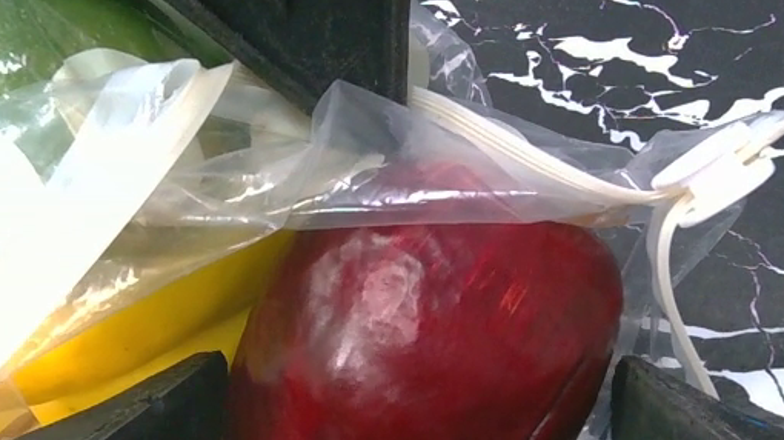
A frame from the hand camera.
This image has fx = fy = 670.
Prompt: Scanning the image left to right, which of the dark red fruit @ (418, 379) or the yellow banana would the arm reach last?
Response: the dark red fruit

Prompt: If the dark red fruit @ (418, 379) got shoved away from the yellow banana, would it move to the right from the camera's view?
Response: yes

